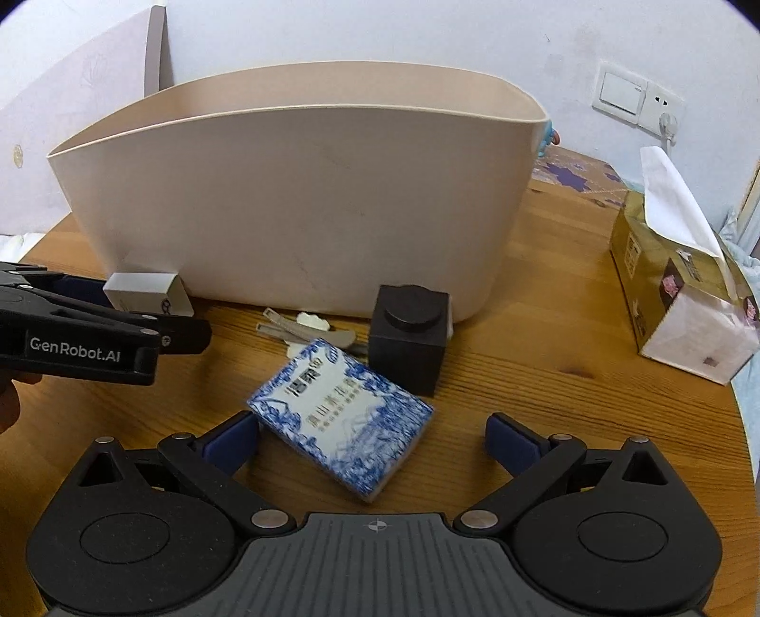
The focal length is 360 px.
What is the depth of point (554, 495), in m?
0.069
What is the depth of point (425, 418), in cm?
13.4
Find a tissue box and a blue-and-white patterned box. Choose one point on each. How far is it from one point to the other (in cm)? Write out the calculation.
Tissue box: at (684, 304), depth ~ 14.4 cm
Blue-and-white patterned box: at (342, 418), depth ~ 13.0 cm
Difference across the image ~ 19.1 cm
Depth difference = 14.4 - 13.0 = 1.4 cm
Total distance = sqrt(difference across the image**2 + depth difference**2) = sqrt(19.1**2 + 1.4**2) = 19.2 cm
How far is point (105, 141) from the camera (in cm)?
10.3
